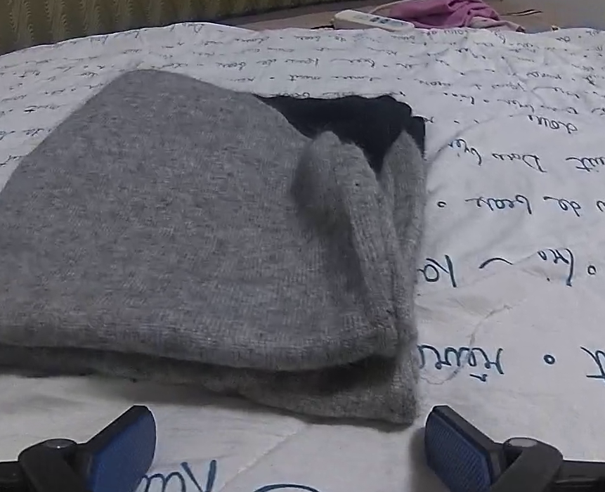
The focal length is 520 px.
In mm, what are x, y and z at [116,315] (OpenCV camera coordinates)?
(-59, 21, 159)

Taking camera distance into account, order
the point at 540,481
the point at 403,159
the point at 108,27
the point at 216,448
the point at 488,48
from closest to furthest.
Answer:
1. the point at 540,481
2. the point at 216,448
3. the point at 403,159
4. the point at 488,48
5. the point at 108,27

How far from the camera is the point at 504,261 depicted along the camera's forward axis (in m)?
0.233

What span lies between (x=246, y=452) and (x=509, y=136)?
0.316m

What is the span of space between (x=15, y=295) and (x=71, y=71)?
22.97 inches

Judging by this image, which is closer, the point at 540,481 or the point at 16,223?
the point at 540,481

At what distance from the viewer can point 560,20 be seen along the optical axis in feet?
4.742

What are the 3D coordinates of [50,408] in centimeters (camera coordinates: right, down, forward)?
(-8.9, 5.6, 16.4)

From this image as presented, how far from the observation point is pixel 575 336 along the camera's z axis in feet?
0.615

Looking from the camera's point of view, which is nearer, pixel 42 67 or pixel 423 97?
pixel 423 97

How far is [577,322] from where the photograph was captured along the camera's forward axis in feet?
0.638

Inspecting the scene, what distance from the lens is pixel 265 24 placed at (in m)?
1.201

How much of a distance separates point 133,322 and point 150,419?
3.4 cm

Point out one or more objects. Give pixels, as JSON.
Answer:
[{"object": "power strip", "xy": [374, 22]}]

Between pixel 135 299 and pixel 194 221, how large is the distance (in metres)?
0.067

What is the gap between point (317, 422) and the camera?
0.526ft

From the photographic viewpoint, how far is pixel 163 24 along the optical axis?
1.132 meters

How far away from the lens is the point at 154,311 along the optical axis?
161 mm
